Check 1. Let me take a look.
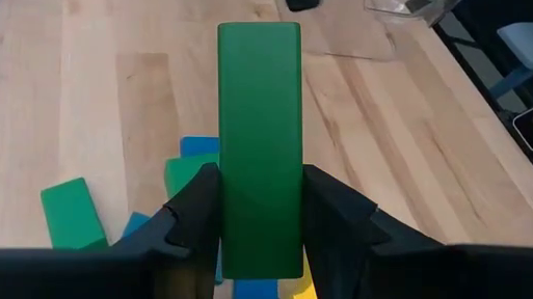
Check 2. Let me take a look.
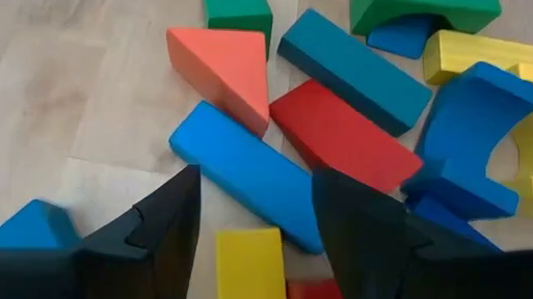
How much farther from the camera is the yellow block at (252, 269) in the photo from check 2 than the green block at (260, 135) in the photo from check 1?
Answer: 2.7 centimetres.
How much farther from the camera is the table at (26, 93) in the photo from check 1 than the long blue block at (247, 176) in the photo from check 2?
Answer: 13.5 centimetres.
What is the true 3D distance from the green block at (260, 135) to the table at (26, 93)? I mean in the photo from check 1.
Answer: 24.5 centimetres.
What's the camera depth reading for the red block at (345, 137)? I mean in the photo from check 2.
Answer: 14.3 centimetres.
